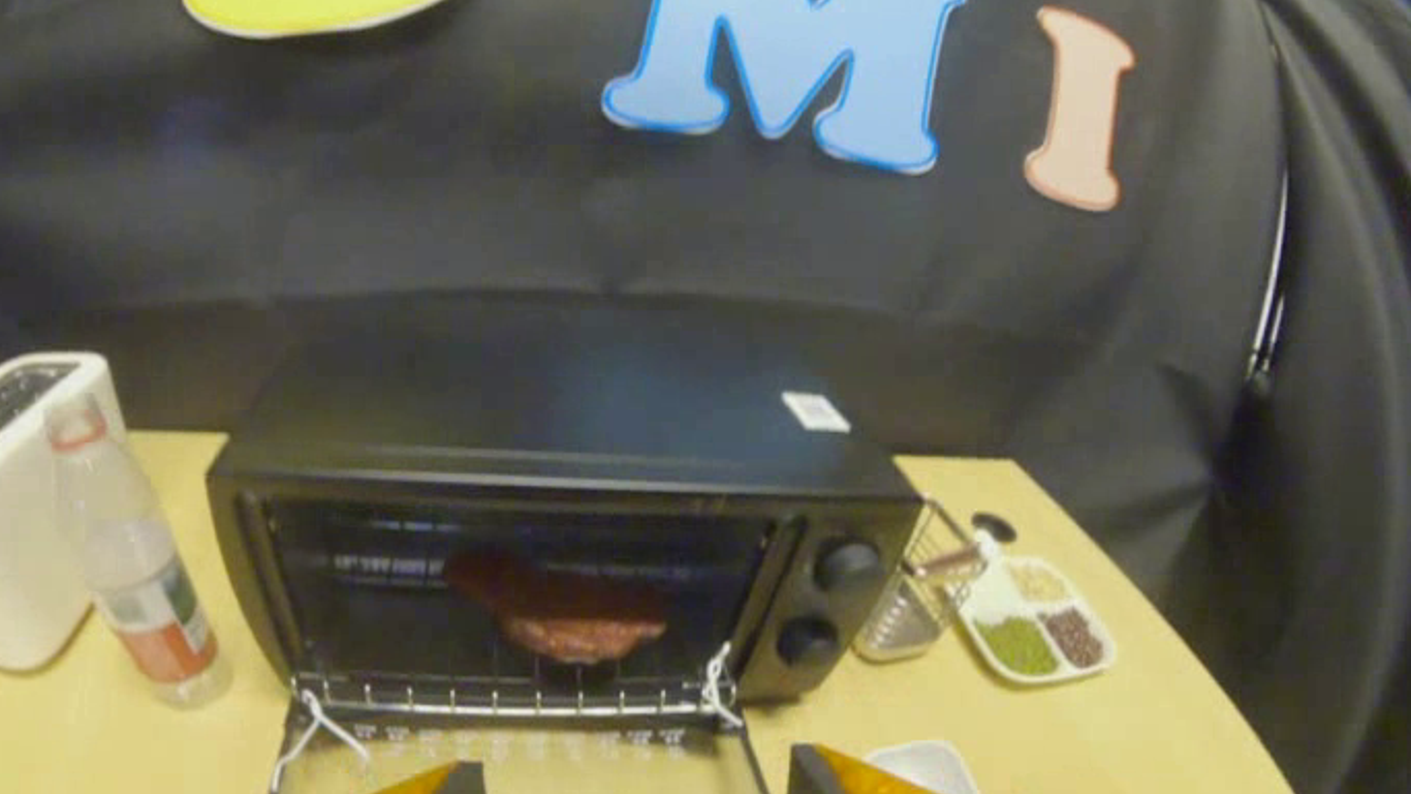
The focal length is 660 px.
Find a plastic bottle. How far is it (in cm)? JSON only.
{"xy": [112, 513], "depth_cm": 26.0}
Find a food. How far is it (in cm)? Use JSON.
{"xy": [573, 617], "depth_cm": 36.5}
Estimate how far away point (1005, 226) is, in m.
0.612
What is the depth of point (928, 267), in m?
0.632
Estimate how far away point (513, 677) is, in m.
0.375
